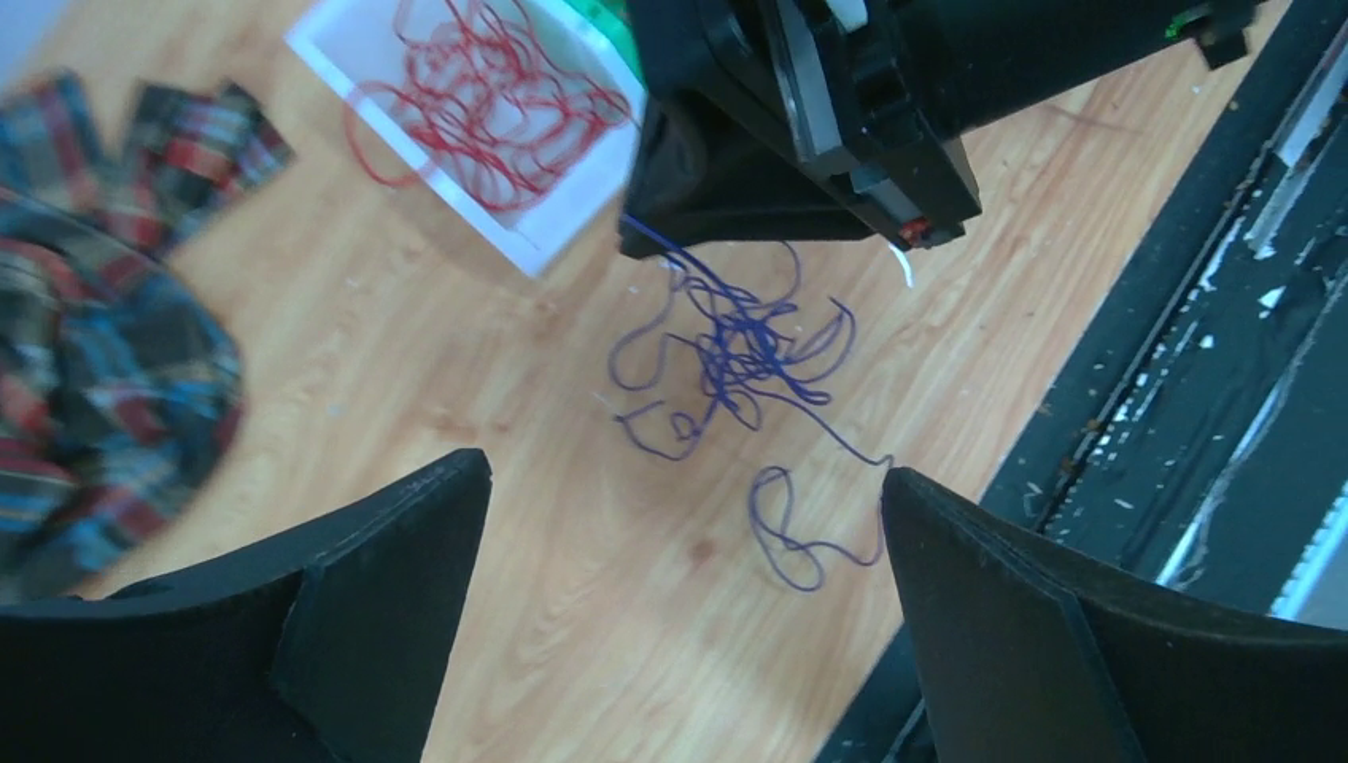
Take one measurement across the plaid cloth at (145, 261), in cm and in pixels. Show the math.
Actual size: about 30.3 cm
Endpoints: (145, 86), (145, 538)
Apparent size = 538 - 86 = 452 px
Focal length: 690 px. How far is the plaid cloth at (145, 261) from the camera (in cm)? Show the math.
Distance from the camera = focal length * actual size / apparent size = 690 * 30.3 / 452 = 46.3 cm
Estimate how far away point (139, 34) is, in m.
0.478
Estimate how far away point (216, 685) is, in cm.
6.5
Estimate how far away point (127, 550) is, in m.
0.411
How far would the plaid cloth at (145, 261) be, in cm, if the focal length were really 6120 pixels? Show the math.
Distance from the camera = focal length * actual size / apparent size = 6120 * 30.3 / 452 = 410.3 cm
